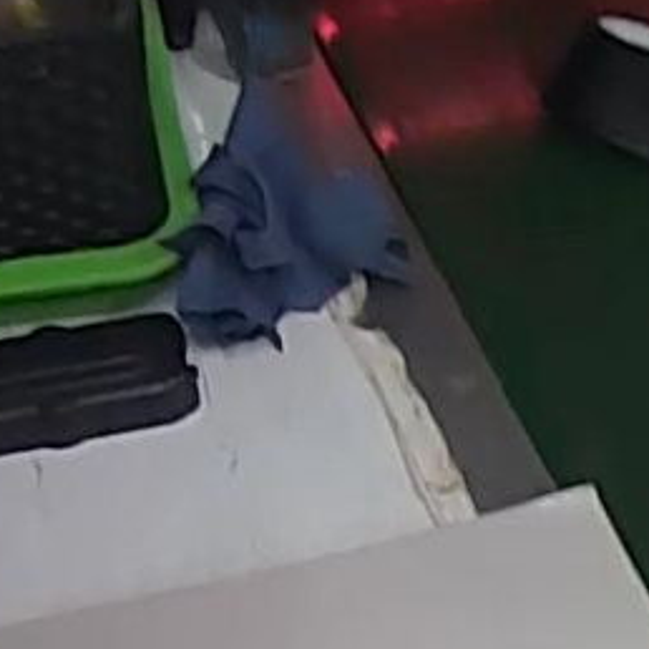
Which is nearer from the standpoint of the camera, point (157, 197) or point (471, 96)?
point (157, 197)

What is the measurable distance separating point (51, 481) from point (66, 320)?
69mm

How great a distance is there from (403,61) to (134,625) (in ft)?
2.631

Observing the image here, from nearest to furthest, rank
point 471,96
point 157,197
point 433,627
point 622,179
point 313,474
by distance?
point 433,627 < point 313,474 < point 157,197 < point 622,179 < point 471,96

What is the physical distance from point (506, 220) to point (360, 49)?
461 millimetres

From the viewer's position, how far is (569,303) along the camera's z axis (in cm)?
77.4

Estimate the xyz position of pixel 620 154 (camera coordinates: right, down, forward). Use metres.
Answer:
(0.147, -0.085, 0.735)

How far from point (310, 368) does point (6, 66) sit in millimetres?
173

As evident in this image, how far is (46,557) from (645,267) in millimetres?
358

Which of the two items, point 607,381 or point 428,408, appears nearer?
point 428,408

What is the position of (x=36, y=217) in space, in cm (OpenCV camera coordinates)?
(-12.1, -4.5, 60.6)

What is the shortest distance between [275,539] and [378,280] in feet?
0.454

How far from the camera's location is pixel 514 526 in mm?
520

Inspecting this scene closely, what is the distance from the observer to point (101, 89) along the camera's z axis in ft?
1.908

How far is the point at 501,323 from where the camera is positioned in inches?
31.03

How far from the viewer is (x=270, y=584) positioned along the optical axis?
1.678ft

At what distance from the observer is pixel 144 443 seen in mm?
573

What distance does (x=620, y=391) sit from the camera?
2.576ft

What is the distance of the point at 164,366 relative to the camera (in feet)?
1.897

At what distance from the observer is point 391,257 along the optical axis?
640 millimetres

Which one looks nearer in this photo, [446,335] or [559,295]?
[446,335]

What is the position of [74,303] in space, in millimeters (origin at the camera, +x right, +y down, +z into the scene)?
(-103, -9, 592)

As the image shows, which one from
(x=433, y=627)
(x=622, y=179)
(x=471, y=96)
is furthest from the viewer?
(x=471, y=96)
